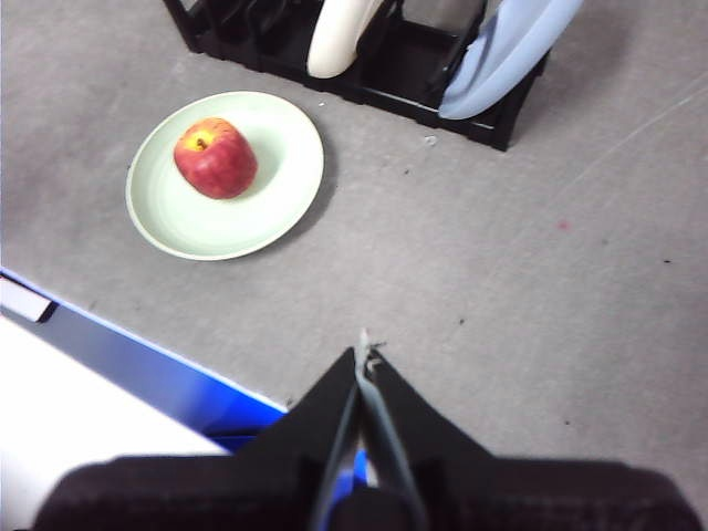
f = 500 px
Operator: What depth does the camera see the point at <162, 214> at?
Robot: The depth is 19.6 inches.
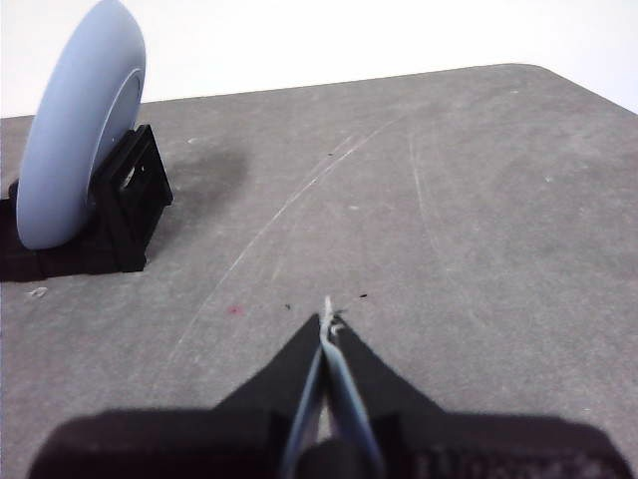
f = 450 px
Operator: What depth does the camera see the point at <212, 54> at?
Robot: The depth is 27.0 inches.
